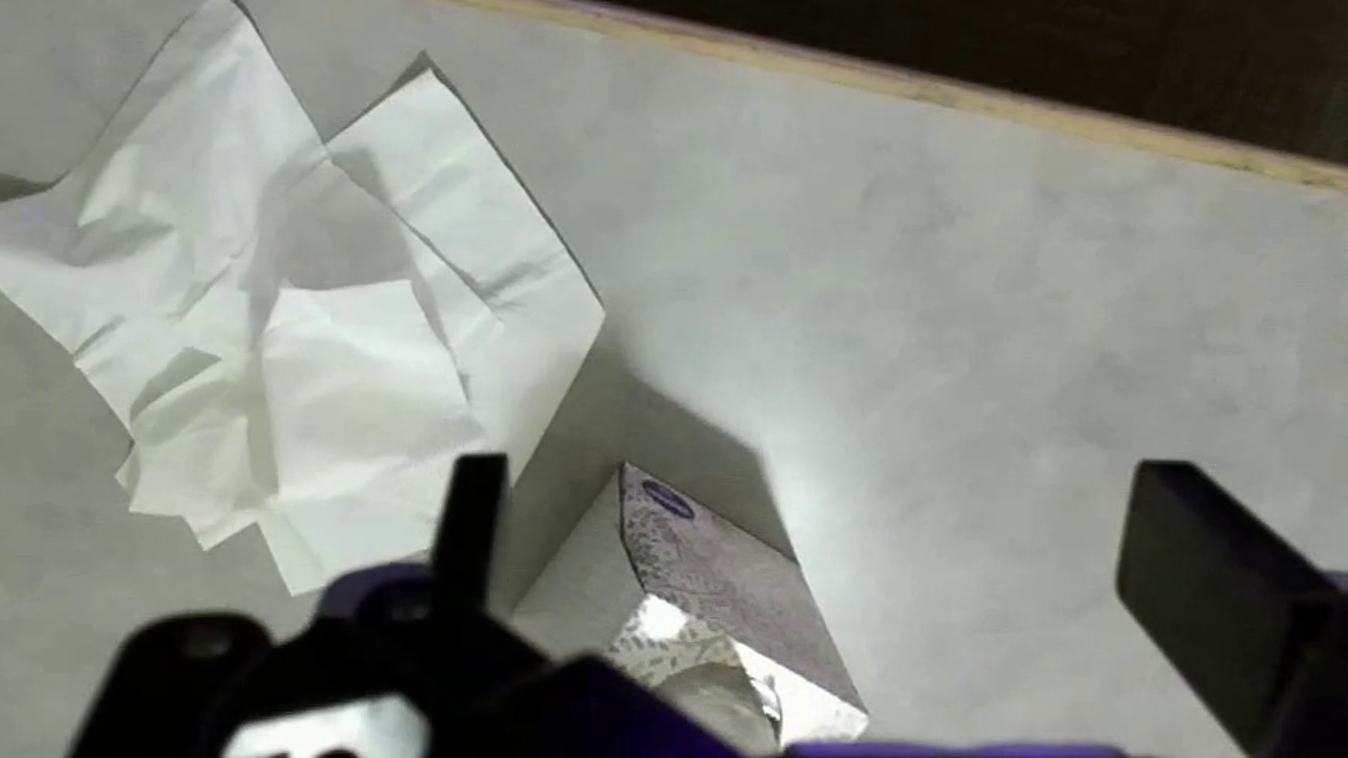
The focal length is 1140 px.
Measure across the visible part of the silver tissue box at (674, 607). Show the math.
True size: about 16.3 cm
Edges: (564, 543), (866, 719)
Size in the image = sqrt((866 - 564)^2 + (719 - 543)^2) = 350 px
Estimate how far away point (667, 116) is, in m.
0.512
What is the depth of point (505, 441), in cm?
55.5
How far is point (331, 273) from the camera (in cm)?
48.6
